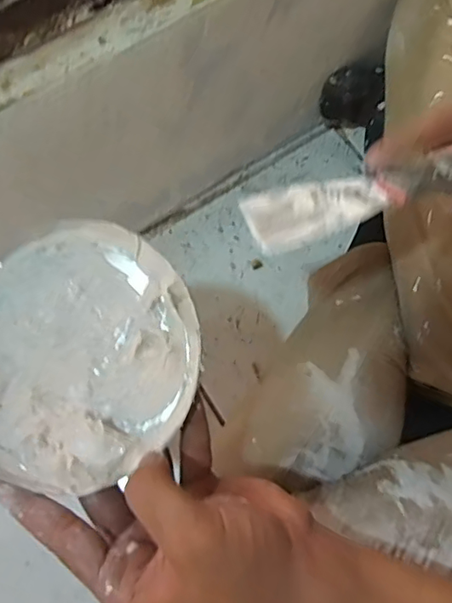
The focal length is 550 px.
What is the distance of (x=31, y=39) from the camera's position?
36.3 centimetres

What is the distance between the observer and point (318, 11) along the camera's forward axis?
44.9cm

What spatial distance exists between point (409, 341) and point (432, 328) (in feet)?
0.088

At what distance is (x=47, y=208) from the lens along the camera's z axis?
1.500 ft

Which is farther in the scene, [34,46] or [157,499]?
[34,46]

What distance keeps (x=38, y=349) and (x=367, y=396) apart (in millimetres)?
254

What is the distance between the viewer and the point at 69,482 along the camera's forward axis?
31.7cm

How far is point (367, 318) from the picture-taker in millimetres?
499

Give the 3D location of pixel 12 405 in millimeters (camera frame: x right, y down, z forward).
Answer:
(-125, 60, 336)

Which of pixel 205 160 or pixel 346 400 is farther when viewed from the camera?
pixel 205 160

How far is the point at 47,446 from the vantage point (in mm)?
320

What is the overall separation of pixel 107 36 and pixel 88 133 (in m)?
0.071

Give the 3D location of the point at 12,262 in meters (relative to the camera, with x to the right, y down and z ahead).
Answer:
(-0.130, -0.025, 0.344)

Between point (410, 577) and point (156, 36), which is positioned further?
point (156, 36)

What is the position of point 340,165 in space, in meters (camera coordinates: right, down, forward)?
(0.138, -0.165, 0.653)

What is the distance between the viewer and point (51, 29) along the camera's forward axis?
1.190ft

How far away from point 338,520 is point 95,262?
8.90 inches

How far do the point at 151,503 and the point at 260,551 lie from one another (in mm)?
58

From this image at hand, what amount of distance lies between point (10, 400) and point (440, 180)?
288mm

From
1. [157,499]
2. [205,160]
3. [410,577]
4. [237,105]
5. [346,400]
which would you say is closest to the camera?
[157,499]

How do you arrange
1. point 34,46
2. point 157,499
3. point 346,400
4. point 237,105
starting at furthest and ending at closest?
1. point 237,105
2. point 346,400
3. point 34,46
4. point 157,499

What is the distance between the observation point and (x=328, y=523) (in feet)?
1.184

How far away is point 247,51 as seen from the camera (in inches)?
17.69
